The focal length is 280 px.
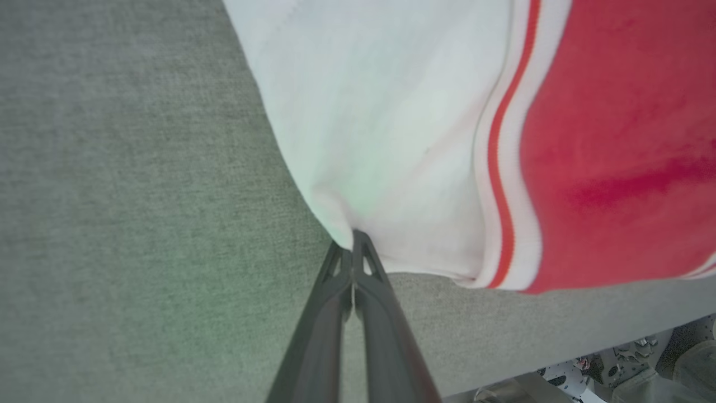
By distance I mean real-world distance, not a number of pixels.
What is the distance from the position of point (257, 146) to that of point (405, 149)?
4.6 cm

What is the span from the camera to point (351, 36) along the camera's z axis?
7.5cm

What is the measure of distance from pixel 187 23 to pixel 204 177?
0.133ft

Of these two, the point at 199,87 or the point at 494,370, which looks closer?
the point at 199,87

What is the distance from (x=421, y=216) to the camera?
0.10 m

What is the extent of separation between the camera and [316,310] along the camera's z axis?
0.211 ft

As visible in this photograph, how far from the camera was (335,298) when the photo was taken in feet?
0.22

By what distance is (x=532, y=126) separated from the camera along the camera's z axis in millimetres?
92

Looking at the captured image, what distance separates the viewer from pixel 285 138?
8.0cm

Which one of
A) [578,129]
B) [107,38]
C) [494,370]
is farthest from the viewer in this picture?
[494,370]

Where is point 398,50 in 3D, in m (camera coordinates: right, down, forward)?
(0.012, -0.041, 0.079)

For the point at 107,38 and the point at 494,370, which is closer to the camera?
the point at 107,38

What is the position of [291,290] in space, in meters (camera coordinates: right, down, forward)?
(-0.023, 0.035, 0.097)

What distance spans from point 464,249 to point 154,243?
0.10 metres

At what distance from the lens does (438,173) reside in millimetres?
94

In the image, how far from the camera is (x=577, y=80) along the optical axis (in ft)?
0.29

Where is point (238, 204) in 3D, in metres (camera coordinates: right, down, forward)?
(-0.036, 0.003, 0.084)

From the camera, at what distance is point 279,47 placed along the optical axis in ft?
0.24

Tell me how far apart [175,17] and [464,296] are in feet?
0.45

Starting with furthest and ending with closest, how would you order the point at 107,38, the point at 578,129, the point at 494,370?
the point at 494,370 > the point at 578,129 > the point at 107,38

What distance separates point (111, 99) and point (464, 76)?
10.0 cm

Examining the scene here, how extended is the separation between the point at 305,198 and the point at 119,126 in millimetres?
53

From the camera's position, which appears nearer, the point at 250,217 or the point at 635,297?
the point at 250,217
